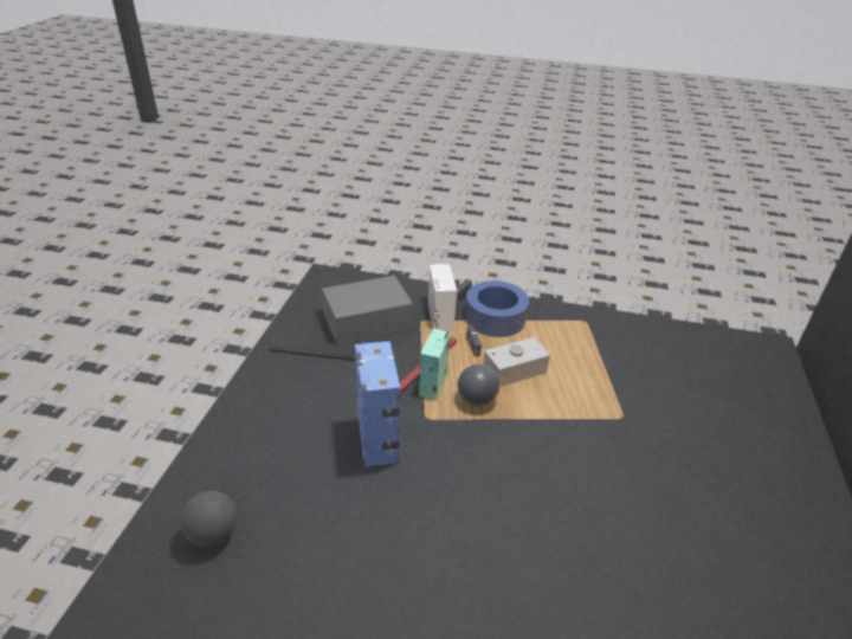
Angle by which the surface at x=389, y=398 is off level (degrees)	90°
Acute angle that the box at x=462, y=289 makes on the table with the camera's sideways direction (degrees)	55°
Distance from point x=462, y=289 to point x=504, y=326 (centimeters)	13.2 cm
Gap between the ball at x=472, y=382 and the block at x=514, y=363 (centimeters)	1.4 cm
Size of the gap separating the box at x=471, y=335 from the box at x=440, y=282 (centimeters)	3.0 cm
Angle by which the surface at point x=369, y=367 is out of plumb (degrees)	90°
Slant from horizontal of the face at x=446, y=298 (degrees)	90°
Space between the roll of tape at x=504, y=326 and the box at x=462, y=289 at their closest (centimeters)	2.4 cm
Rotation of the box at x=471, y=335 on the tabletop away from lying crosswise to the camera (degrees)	78°
